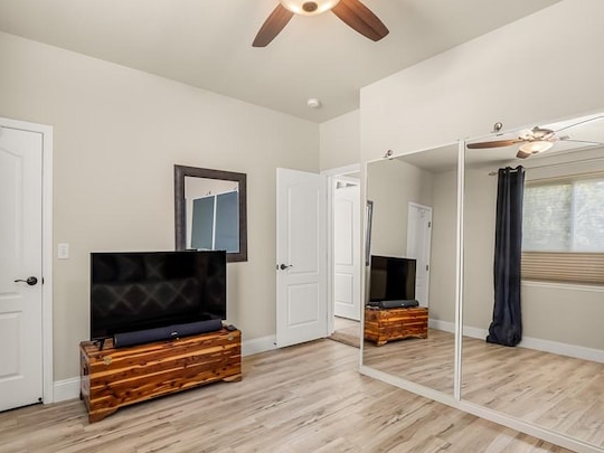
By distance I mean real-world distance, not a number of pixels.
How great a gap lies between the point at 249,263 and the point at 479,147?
2466mm

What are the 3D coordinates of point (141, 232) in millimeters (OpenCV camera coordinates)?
(-1459, 54, 3234)

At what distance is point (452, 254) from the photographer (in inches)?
115

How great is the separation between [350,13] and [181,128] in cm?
206

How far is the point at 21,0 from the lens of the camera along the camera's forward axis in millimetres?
2344

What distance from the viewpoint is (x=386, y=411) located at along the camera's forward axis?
266 cm

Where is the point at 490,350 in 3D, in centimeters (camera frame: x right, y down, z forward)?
(140, 93, 271)

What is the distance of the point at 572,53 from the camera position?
2399mm

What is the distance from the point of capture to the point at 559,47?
2.45 meters

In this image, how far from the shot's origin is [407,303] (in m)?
3.26

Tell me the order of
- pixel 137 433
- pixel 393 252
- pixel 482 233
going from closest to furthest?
1. pixel 137 433
2. pixel 482 233
3. pixel 393 252

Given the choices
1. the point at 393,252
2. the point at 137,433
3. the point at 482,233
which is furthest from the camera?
the point at 393,252

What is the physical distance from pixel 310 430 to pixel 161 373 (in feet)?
3.98

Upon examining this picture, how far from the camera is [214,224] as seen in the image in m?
3.69

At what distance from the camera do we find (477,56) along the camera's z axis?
284 centimetres

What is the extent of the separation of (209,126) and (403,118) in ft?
6.29

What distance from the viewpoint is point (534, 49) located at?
8.40 feet

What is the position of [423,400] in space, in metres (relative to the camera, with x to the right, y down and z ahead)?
(0.96, 1.39, 2.85)

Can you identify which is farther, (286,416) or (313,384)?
(313,384)

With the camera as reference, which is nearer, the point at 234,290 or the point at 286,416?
the point at 286,416

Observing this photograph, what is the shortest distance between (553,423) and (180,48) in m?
3.77

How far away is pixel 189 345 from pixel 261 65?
2.47 metres

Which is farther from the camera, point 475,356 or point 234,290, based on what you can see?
point 234,290
